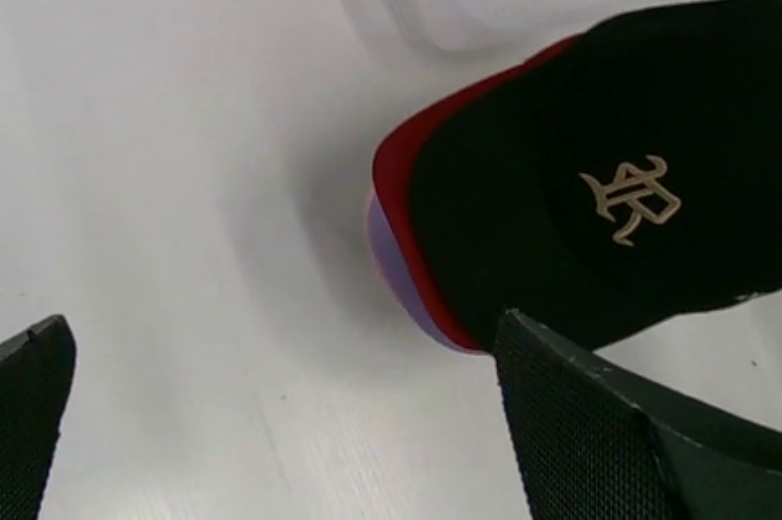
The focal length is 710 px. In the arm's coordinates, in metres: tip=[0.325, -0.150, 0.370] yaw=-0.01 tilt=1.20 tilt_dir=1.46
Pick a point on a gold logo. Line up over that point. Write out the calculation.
Gold logo: pixel (633, 185)
Going straight down, the gripper lands at: (156, 420)
Gap right in the picture ≈ 0.230 m
Gap up in the picture ≈ 0.111 m
Picture right, in the arm's axes = (cos(yaw), sin(yaw)) = (cos(-0.01), sin(-0.01)) = (1.000, -0.010)
Picture up, in the arm's axes = (-sin(yaw), cos(yaw)) = (0.010, 1.000)
Move = gap right * picture right + gap up * picture up = 0.230 * (1.000, -0.010) + 0.111 * (0.010, 1.000) = (0.231, 0.109) m
Target = tip + move = (0.325, -0.150) + (0.231, 0.109) = (0.556, -0.041) m
Length of the move = sqrt(0.231^2 + 0.109^2) = 0.255 m
Lined up before the move (within 0.02 m)? 0.255 >= 0.02, so no
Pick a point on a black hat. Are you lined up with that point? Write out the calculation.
Black hat: pixel (665, 167)
Going straight down, the gripper lands at: (156, 420)
Gap right in the picture ≈ 0.242 m
Gap up in the picture ≈ 0.118 m
Picture right, in the arm's axes = (cos(yaw), sin(yaw)) = (cos(-0.01), sin(-0.01)) = (1.000, -0.010)
Picture up, in the arm's axes = (-sin(yaw), cos(yaw)) = (0.010, 1.000)
Move = gap right * picture right + gap up * picture up = 0.242 * (1.000, -0.010) + 0.118 * (0.010, 1.000) = (0.243, 0.116) m
Target = tip + move = (0.325, -0.150) + (0.243, 0.116) = (0.568, -0.034) m
Length of the move = sqrt(0.243^2 + 0.116^2) = 0.269 m
Lined up (within 0.02 m)? 0.269 >= 0.02, so no
